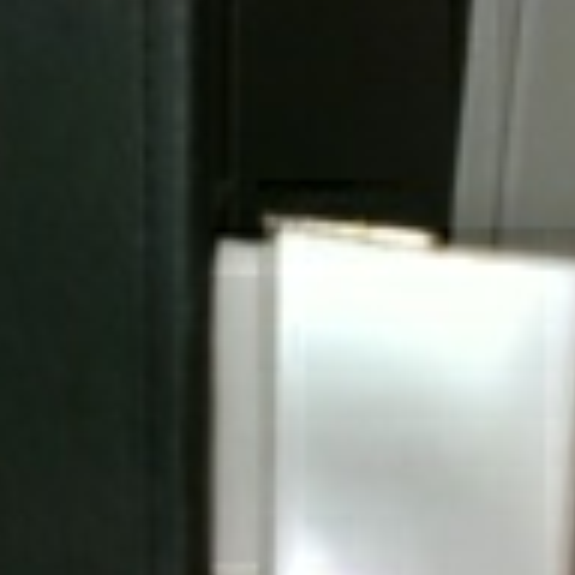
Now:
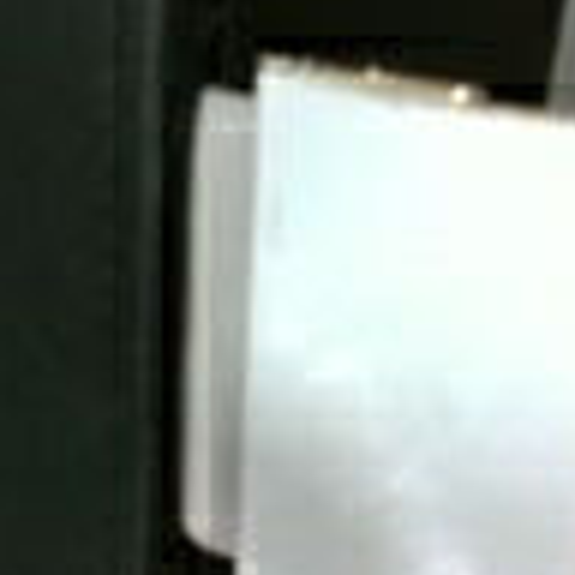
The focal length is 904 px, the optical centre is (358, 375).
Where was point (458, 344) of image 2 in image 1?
[441, 413]
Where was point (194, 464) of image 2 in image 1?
[223, 532]
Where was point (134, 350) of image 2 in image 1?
[170, 445]
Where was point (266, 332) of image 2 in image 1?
[289, 419]
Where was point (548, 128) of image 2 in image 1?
[491, 264]
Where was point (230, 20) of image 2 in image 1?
[234, 191]
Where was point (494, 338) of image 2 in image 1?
[467, 406]
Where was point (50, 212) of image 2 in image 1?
[82, 342]
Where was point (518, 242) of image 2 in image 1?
[478, 339]
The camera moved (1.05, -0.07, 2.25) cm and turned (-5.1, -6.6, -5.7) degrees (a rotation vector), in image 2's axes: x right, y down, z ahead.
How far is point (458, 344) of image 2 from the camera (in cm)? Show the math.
In image 1: (441, 413)
Lens distortion: small
Corrected for the turn = (441, 413) rotated by (5.1, 6.6, 5.7) degrees = (547, 346)
Disparity in x = 547 - 458 = 89 px
Pixels from centre = 547 - 358 = 189 px
Depth = (focal length * move right - pixels from centre * move ahead) / disparity = (904 * 1.05 - 189 * 2.25) / 89 = (949.2 - 425.25) / 89 = 523.95 / 89 = 5.9 cm
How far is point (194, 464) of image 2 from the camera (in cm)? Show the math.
In image 1: (223, 532)
Lens distortion: small
Corrected for the turn = (223, 532) rotated by (5.1, 6.6, 5.7) degrees = (318, 440)
Disparity in x = 318 - 194 = 124 px
Pixels from centre = 318 - 358 = -40 px
Depth = (focal length * move right - pixels from centre * move ahead) / disparity = (904 * 1.05 - (-40) * 2.25) / 124 = (949.2 - (-90)) / 124 = 1039.2 / 124 = 8.4 cm
